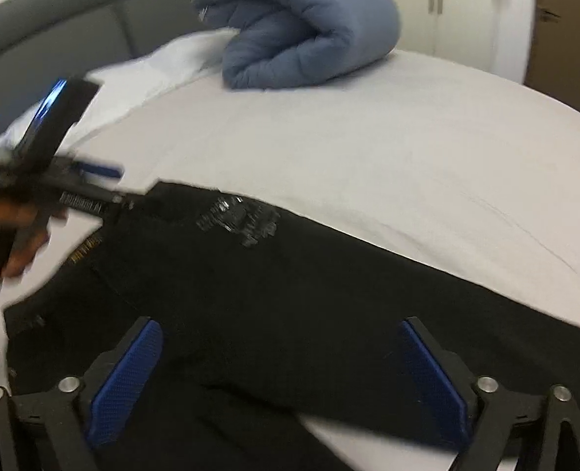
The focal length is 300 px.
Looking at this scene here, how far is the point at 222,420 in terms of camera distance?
25.0cm

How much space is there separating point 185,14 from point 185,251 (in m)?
1.841

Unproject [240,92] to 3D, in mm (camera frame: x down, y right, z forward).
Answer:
(-441, -150, 850)

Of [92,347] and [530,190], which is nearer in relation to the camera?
[92,347]

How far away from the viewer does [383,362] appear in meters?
0.280

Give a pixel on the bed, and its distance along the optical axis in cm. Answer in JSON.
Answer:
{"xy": [434, 140], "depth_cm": 58.3}

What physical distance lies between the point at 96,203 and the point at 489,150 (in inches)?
28.36

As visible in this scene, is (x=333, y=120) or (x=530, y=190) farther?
(x=333, y=120)

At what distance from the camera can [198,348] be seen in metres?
0.305

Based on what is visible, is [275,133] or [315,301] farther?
[275,133]

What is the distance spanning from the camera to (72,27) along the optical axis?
99.5 cm

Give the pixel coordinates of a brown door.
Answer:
(576, 2)

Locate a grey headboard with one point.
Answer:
(40,33)

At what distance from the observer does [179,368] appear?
11.40 inches

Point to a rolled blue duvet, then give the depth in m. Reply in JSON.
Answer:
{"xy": [311, 27], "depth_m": 0.736}

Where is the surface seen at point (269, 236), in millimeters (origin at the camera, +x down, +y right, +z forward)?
(2, -28, 411)

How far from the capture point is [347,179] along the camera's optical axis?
0.503 m

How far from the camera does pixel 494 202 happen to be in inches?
17.27

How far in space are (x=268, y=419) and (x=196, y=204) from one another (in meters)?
0.338

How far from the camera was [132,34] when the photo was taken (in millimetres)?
1293

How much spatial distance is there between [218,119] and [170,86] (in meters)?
0.474
